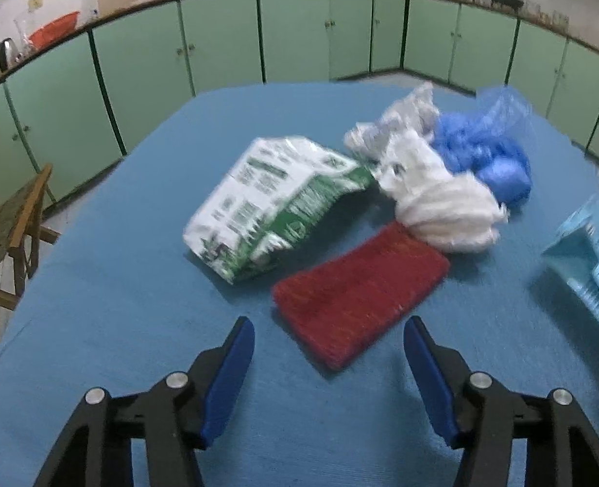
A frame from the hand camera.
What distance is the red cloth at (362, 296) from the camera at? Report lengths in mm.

The camera is 135 millimetres from the red cloth at (362, 296).

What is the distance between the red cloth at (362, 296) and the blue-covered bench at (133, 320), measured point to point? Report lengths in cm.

Straight line: 12.6 centimetres.

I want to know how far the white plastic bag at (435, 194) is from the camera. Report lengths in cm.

14.7 centimetres or so.

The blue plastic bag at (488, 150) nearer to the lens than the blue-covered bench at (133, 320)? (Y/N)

N

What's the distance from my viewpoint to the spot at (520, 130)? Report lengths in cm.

16.5 centimetres or so.

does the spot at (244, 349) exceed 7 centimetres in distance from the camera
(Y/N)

Y

